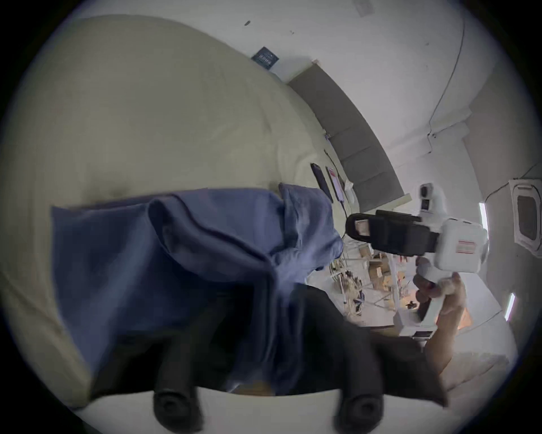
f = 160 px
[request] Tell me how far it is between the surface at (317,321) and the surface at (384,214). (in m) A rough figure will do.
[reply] About 0.17 m
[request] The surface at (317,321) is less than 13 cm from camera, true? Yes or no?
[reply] Yes
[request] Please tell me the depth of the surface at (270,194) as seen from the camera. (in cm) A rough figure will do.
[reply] About 22 cm
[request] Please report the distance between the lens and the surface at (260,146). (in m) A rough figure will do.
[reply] About 0.30 m
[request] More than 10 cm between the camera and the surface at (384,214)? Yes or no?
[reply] Yes
